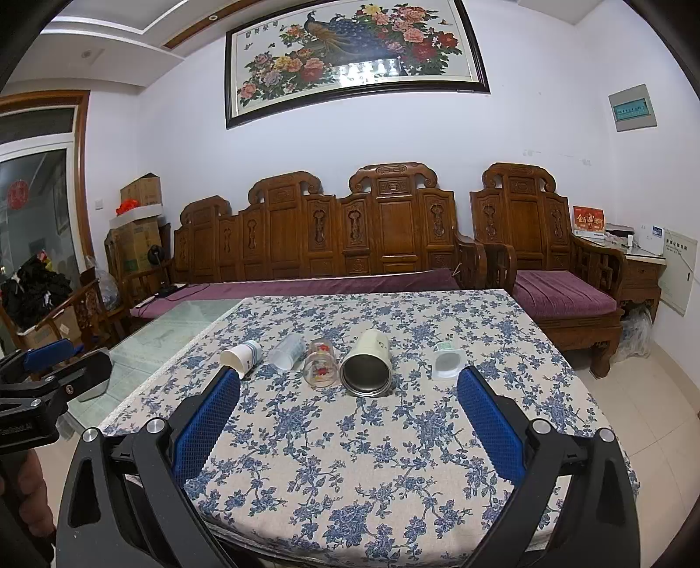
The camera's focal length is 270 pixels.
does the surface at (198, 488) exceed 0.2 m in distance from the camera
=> Yes.
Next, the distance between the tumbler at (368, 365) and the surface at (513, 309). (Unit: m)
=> 0.524 m.
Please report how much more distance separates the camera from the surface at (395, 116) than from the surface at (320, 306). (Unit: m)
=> 0.481 m.
